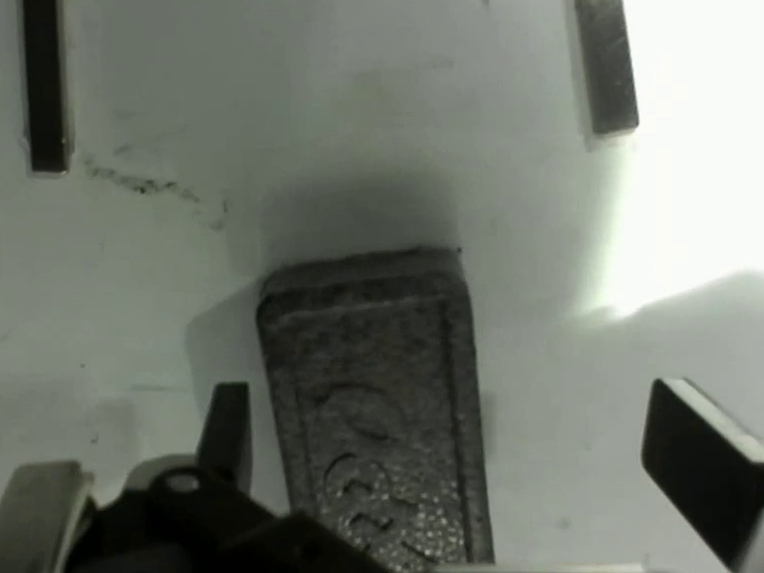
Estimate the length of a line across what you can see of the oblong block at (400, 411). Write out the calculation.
Real span ~ 5.1 cm
Edges: (277, 430), (478, 399)
Span in pixels = sqrt((478 - 277)**2 + (430 - 399)**2) = 203 px
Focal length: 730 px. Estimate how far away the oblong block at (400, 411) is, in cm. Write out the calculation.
Distance = focal length * real span / span in pixels = 730 * 5.1 / 203 = 18.3 cm
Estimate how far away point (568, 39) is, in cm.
17.3
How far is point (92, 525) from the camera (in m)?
0.107
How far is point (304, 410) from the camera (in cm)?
18.2
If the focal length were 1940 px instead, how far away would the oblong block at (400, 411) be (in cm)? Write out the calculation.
Distance = focal length * real span / span in pixels = 1940 * 5.1 / 203 = 48.7 cm
